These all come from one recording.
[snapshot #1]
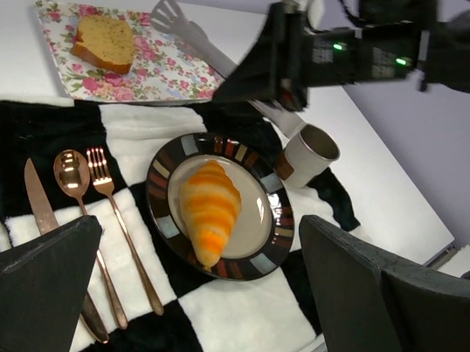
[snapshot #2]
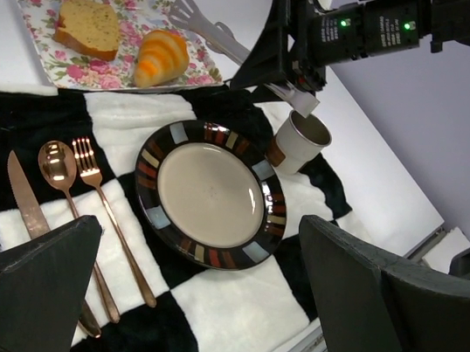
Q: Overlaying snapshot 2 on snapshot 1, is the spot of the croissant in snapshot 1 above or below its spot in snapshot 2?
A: below
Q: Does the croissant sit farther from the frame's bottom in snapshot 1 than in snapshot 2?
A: no
